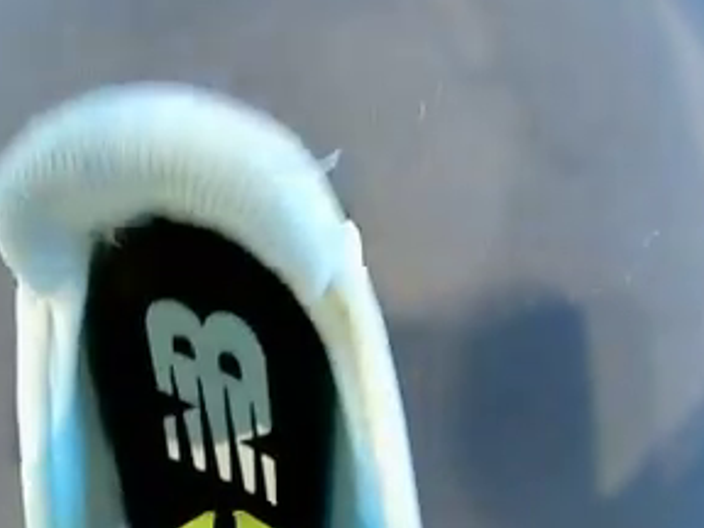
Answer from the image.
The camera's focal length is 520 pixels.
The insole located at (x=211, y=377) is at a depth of 11cm.
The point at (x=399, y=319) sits 18cm from the camera.
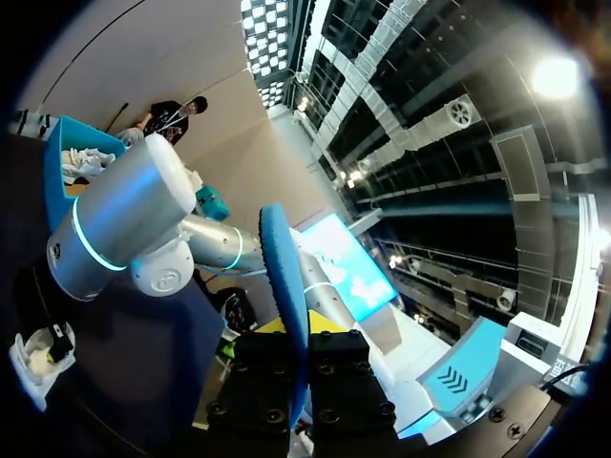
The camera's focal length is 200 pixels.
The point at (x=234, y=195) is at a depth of 226cm.
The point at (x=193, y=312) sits 73cm from the camera.
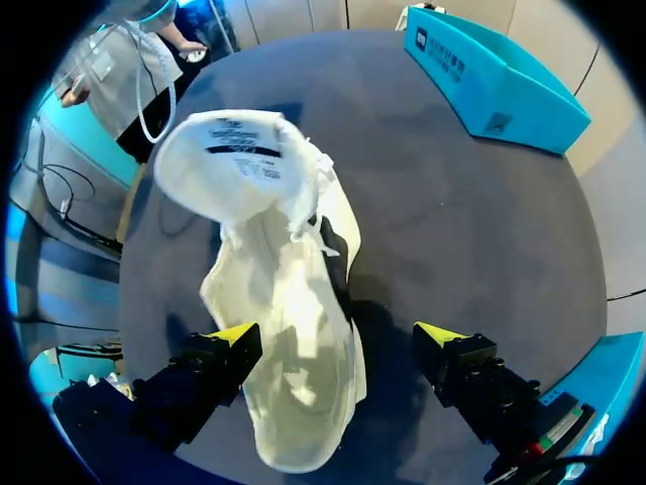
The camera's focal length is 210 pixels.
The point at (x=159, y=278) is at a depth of 23cm.
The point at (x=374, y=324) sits 19cm from the camera.
